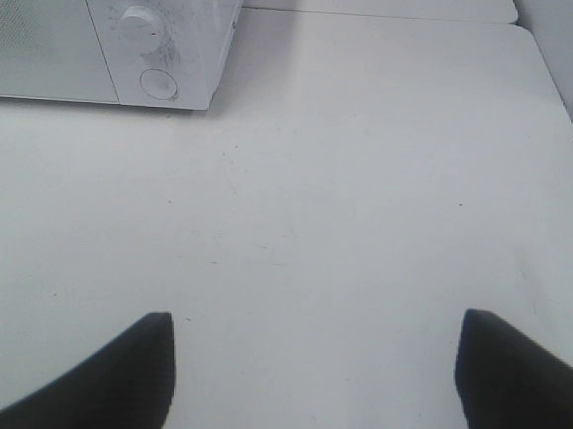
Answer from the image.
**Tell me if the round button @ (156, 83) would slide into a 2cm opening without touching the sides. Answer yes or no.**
No.

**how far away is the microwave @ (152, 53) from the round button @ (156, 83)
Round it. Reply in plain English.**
The 3D distance between the round button @ (156, 83) and the microwave @ (152, 53) comes to 3cm.

